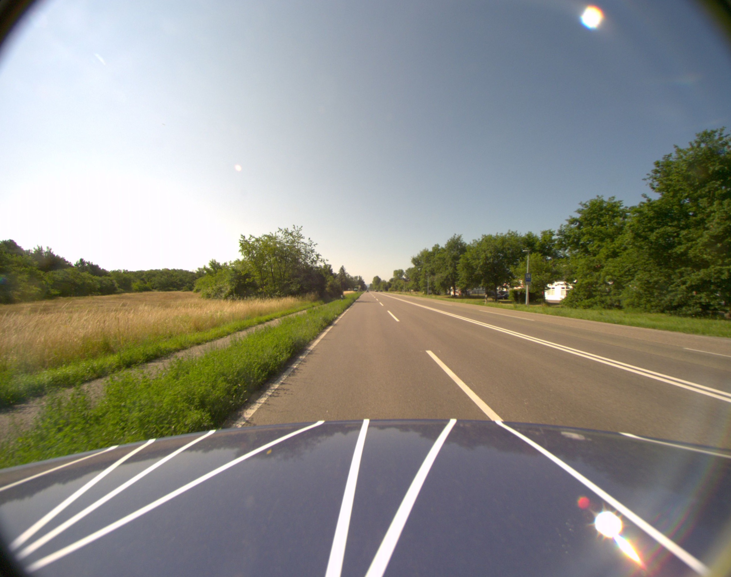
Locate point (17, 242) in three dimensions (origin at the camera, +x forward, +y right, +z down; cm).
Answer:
(6859, -9334, -1289)

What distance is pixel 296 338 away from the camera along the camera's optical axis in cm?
701

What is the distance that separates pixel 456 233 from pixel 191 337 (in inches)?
2322

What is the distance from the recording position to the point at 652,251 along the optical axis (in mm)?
17153

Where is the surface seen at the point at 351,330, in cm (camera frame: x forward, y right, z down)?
(1043, -62, 160)

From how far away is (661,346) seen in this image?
24.5 feet

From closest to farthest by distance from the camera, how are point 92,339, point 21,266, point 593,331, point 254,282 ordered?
point 92,339
point 593,331
point 254,282
point 21,266

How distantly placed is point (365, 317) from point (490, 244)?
29193mm

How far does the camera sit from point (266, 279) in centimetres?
4031

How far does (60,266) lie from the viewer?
73.0m

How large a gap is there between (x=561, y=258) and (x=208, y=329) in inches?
1536

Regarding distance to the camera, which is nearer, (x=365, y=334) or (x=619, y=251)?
(x=365, y=334)

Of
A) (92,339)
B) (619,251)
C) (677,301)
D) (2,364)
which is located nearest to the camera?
(2,364)

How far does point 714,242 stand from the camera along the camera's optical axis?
13734 millimetres

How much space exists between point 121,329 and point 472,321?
13174 millimetres

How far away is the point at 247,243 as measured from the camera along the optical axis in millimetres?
34050

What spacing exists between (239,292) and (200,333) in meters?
28.8

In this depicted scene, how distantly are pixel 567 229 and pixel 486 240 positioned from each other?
9.24 m

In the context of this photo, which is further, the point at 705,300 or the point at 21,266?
the point at 21,266

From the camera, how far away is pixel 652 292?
52.4 ft

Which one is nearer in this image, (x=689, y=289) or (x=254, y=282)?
(x=689, y=289)

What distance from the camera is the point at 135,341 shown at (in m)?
7.43

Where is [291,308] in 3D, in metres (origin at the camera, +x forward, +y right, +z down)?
(21.45, -6.34, 1.44)
